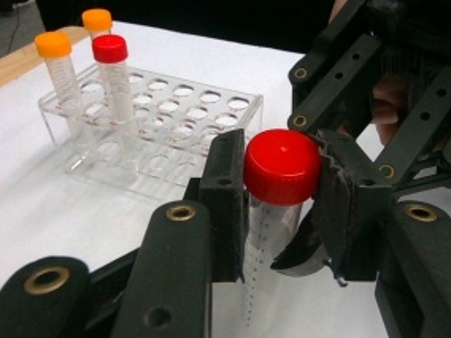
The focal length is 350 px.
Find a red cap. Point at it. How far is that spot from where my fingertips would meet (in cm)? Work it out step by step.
Where the fingertips would meet: at (279, 167), depth ≈ 11.2 cm
Red cap: at (281, 169), depth ≈ 8.7 cm
Ahead = object depth − fingertip depth = 8.7 − 11.2 = -2.5 cm
Right of the fingertips ≈ -0.2 cm
Down from the fingertips ≈ -0.1 cm
Total distance = √(ahead² + right² + down²) = √((-2.5)² + (-0.2)² + (-0.1)²) = 2.5 cm
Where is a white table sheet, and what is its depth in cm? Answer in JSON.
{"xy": [5, 213], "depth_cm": 26.5}
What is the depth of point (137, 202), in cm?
27.9
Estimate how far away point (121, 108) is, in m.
0.24
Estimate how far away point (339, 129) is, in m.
0.15
